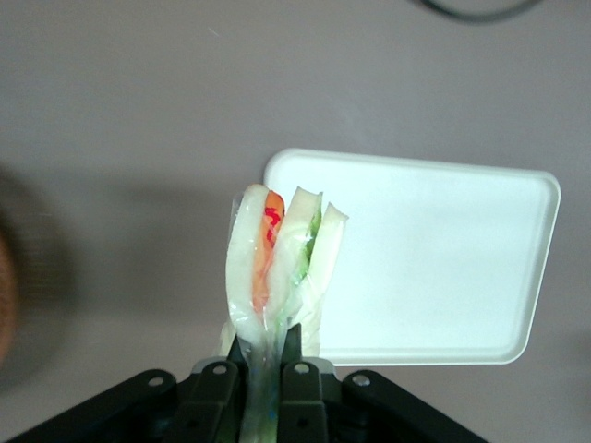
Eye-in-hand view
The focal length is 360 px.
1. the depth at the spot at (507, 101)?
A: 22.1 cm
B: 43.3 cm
B
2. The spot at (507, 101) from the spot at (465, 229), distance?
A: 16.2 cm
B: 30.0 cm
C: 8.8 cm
A
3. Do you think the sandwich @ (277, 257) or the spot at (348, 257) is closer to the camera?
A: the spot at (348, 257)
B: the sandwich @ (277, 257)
B
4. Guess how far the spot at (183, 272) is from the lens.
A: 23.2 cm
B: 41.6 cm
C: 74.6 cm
B
